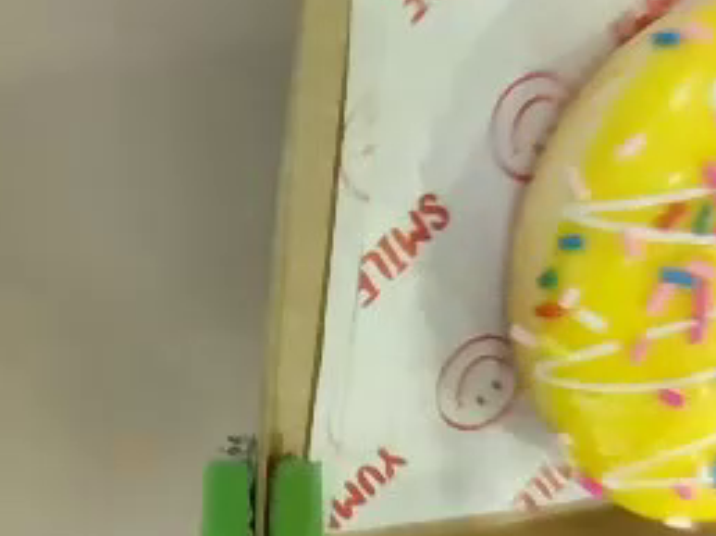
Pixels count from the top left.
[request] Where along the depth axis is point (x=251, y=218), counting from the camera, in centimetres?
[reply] Roughly 22 cm.
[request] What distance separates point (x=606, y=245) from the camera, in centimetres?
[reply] Point (x=606, y=245) sits about 17 cm away.
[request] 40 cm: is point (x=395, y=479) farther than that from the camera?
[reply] no
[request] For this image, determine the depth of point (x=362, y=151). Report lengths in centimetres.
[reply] The depth is 17 cm.
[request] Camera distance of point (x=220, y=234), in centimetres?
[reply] 23 cm.
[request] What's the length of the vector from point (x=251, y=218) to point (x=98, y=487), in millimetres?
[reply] roughly 86 mm
